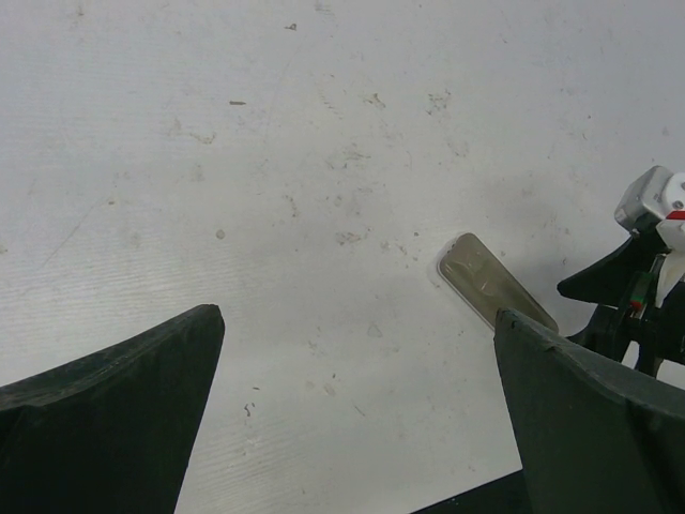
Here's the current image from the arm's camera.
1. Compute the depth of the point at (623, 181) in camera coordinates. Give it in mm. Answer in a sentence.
The distance from the camera to the point at (623, 181) is 515 mm.
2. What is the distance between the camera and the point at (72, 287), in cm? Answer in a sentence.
The point at (72, 287) is at a depth of 31.8 cm.
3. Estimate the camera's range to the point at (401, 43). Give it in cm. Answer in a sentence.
Along the camera's viewing axis, the point at (401, 43) is 44.7 cm out.
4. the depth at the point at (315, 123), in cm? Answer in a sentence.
The point at (315, 123) appears at a camera distance of 40.0 cm.
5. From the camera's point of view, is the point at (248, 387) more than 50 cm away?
nope
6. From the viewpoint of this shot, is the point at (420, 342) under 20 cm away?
nope
